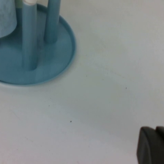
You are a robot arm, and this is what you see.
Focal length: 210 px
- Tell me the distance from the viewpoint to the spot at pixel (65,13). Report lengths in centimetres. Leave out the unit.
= 43.5
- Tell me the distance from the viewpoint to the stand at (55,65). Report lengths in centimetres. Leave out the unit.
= 35.6
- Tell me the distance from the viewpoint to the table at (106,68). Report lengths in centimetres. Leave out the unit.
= 38.3
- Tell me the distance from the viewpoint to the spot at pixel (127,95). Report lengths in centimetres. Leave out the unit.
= 36.2
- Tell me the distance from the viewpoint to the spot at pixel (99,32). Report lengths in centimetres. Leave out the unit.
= 42.9
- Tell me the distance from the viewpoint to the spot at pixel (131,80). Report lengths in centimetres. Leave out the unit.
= 38.2
